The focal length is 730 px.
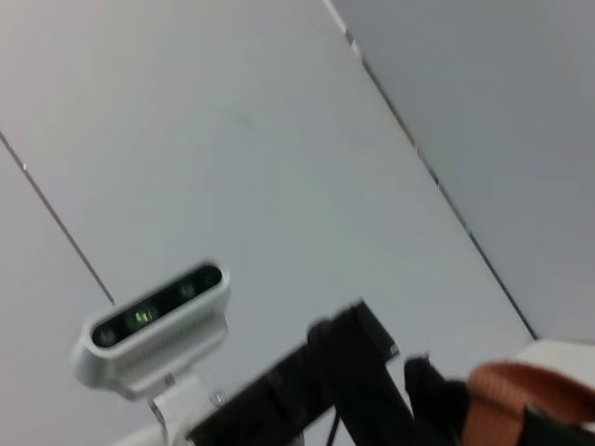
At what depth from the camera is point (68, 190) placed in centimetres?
87.4

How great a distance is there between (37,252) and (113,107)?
7.59 inches

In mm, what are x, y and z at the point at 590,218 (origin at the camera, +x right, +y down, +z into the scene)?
(312, -5, 785)

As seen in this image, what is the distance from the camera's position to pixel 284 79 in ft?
3.109

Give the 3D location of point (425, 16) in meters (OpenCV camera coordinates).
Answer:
(0.145, -0.234, 0.834)

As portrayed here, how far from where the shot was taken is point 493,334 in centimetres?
100.3

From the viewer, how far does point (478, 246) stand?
39.27 inches

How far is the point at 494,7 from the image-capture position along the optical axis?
73.9 centimetres

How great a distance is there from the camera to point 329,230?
3.129ft

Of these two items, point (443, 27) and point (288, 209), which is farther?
point (288, 209)

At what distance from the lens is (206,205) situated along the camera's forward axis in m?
0.913

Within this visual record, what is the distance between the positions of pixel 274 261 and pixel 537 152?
0.343 m

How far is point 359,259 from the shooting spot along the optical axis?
3.158 feet

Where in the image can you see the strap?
[518, 391]

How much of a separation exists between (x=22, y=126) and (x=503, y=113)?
54.8cm

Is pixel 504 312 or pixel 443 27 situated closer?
pixel 443 27

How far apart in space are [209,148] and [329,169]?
157 mm

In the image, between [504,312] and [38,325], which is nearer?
[38,325]
